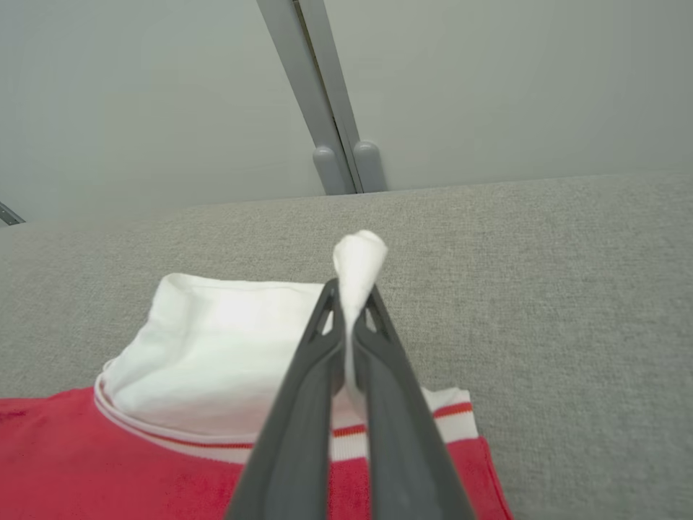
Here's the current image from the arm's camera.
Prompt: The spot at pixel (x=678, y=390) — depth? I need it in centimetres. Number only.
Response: 14.3

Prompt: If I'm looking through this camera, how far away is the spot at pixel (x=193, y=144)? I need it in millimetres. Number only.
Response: 595

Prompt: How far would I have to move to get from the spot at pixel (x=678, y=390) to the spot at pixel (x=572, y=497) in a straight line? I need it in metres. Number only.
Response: 0.064

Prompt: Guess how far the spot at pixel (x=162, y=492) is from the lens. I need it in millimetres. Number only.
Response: 147

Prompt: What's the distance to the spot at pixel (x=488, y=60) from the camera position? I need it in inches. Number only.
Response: 16.3

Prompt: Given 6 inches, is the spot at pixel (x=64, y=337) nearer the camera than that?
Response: No.

